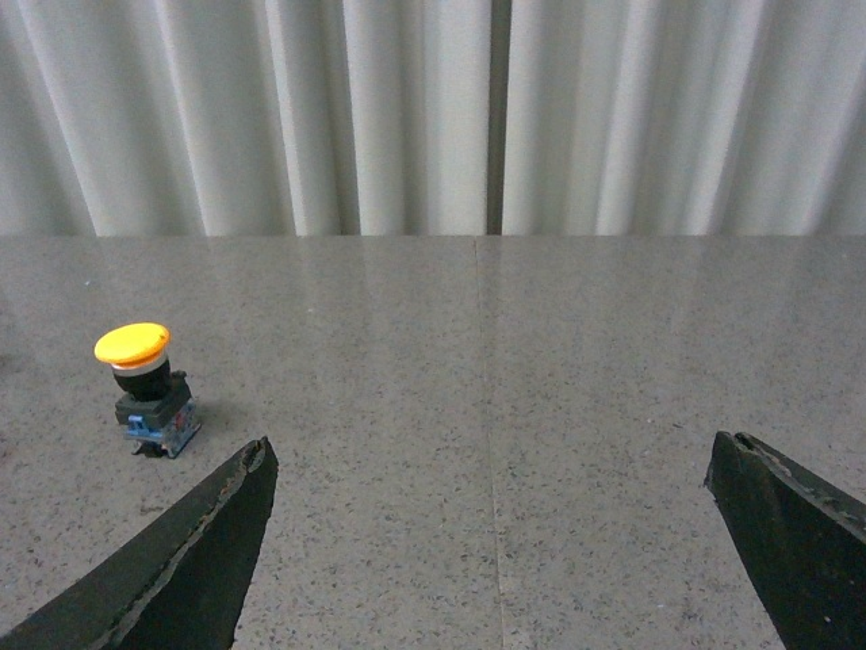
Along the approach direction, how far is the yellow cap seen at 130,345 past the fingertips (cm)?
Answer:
The yellow cap seen at 130,345: 17.4 cm.
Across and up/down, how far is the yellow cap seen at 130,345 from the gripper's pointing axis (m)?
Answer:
It's 0.175 m left and 0.085 m down in the gripper's frame.
